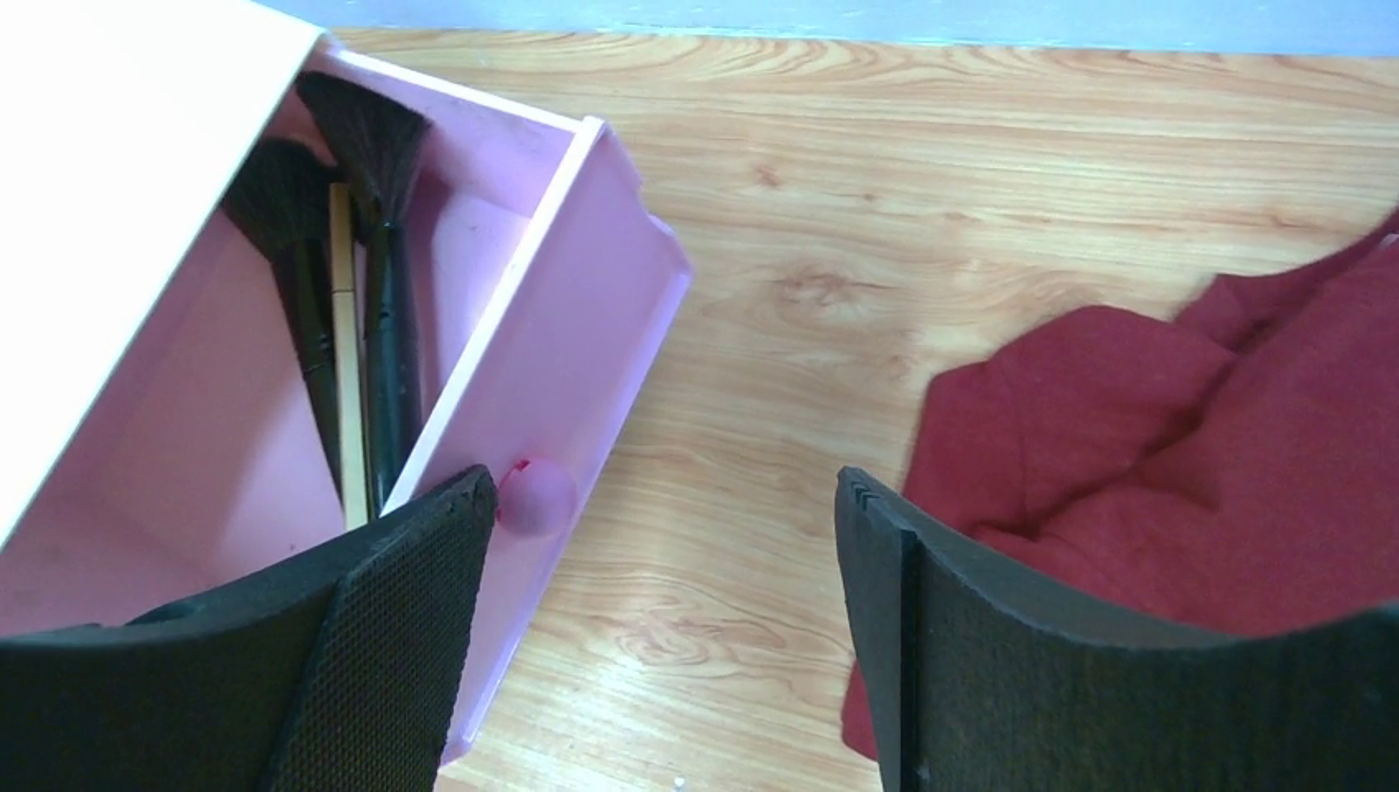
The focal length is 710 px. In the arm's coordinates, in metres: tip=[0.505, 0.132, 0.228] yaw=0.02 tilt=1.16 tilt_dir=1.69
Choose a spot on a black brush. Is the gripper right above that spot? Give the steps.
Black brush: at (372, 127)
Going straight down, the gripper lands at: (776, 547)
Gap right in the picture ≈ -0.074 m
Gap up in the picture ≈ 0.091 m
Picture right, in the arm's axes = (cos(yaw), sin(yaw)) = (cos(0.02), sin(0.02)) = (1.000, 0.020)
Picture up, in the arm's axes = (-sin(yaw), cos(yaw)) = (-0.020, 1.000)
Move = gap right * picture right + gap up * picture up = -0.074 * (1.000, 0.020) + 0.091 * (-0.020, 1.000) = (-0.076, 0.090) m
New position = tip + move = (0.505, 0.132) + (-0.076, 0.090) = (0.429, 0.222) m
Distance to move = sqrt((-0.076)^2 + 0.090^2) = 0.118 m
Lined up (within 0.02 m)? 0.118 >= 0.02, so no
